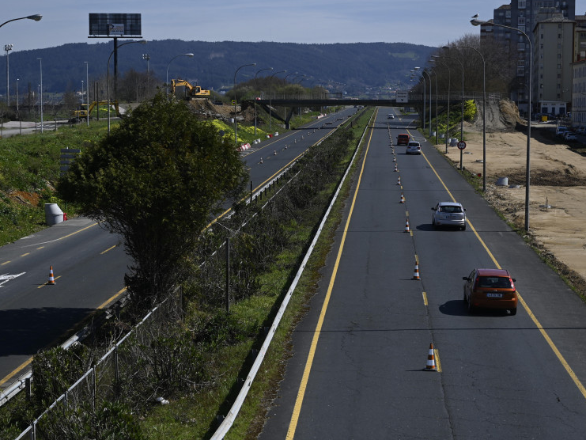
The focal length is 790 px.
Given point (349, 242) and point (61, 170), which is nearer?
point (349, 242)

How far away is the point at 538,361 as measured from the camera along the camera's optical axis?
64.1 ft

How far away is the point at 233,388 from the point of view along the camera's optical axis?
55.7ft

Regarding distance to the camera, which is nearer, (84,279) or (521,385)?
(521,385)

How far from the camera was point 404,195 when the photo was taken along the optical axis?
53879 millimetres

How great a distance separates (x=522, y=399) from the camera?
16630mm

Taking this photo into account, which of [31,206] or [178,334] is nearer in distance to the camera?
[178,334]

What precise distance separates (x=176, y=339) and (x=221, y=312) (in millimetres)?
4111

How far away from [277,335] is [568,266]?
53.7ft

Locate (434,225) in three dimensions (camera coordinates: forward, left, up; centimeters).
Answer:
(4123, -738, -27)

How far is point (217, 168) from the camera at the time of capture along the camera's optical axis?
22.5 meters

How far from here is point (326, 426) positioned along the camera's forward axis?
15013 millimetres

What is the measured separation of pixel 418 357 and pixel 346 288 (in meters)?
8.22

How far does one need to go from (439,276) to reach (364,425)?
15.6 m

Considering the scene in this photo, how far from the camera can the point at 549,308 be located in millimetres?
25330

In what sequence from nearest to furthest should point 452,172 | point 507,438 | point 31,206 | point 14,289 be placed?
point 507,438 → point 14,289 → point 31,206 → point 452,172

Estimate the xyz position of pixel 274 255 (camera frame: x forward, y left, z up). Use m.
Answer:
(32.44, 0.78, -1.45)

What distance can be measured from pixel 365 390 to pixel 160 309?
6491mm

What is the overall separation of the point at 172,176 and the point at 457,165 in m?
56.2

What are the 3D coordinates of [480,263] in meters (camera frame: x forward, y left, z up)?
(32.33, -7.66, -1.76)

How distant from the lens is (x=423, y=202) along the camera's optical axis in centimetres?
5064

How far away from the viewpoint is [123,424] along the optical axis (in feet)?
40.8

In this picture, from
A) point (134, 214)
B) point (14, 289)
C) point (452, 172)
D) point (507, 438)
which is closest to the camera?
point (507, 438)
